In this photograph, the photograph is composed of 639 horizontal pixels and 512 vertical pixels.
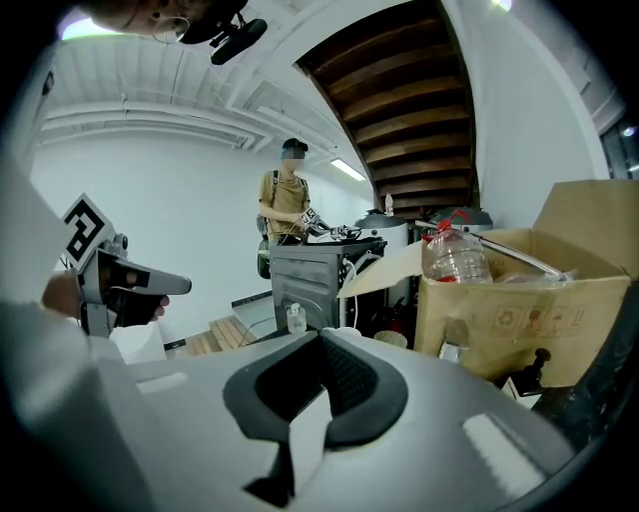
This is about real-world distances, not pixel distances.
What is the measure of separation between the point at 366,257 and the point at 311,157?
2621mm

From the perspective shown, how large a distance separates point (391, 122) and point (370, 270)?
1.62m

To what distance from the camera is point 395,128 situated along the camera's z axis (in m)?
1.15

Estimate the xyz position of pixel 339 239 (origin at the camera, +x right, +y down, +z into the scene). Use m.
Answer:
(0.119, -0.087, 0.854)

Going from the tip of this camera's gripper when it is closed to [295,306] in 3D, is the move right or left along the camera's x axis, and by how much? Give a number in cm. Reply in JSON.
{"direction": "left", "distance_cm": 7.8}

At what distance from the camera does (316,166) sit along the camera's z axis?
293.0cm

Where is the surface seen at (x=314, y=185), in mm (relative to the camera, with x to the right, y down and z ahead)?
(-104, -1407, 2904)

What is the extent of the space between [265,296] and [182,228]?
148.6 centimetres

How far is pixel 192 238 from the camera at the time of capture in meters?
1.45

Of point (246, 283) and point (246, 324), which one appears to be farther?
point (246, 283)

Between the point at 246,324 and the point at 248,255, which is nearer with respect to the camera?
the point at 246,324

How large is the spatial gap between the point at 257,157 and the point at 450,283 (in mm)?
2634

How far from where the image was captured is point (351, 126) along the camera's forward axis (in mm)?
1349

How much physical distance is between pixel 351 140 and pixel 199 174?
6.050 ft

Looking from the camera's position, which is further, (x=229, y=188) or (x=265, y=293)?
(x=265, y=293)

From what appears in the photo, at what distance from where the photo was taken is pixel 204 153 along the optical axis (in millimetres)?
1410

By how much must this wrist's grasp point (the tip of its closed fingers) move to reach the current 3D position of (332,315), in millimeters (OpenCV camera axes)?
(67, 210, 518)

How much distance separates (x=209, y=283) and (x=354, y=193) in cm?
420.3

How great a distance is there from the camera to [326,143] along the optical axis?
2.10m

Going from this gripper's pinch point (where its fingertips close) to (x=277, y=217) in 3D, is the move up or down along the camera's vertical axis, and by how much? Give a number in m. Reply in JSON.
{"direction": "up", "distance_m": 0.320}

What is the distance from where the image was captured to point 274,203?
1084 millimetres

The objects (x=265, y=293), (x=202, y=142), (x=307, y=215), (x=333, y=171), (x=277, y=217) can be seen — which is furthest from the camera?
(x=333, y=171)

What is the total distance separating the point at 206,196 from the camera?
5.009ft

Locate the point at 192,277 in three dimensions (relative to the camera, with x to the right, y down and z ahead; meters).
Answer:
(-1.500, 0.269, 1.466)

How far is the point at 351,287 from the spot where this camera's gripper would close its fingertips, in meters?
0.36

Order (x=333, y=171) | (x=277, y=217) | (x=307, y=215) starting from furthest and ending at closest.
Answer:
(x=333, y=171) > (x=277, y=217) > (x=307, y=215)

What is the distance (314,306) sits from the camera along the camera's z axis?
0.70 metres
